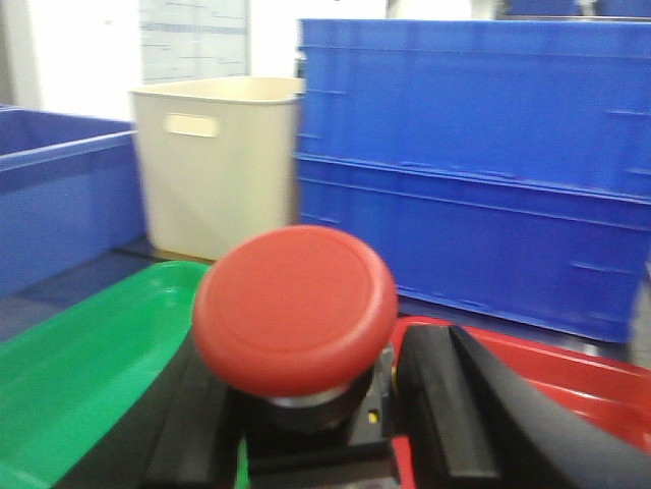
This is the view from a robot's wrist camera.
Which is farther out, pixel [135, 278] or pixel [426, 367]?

The more distant is pixel [135, 278].

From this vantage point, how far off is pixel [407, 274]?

Estimated at 62.5 centimetres.

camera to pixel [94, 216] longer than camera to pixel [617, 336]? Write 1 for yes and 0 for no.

1

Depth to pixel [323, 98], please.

Roughly 59.6 centimetres from the viewpoint.

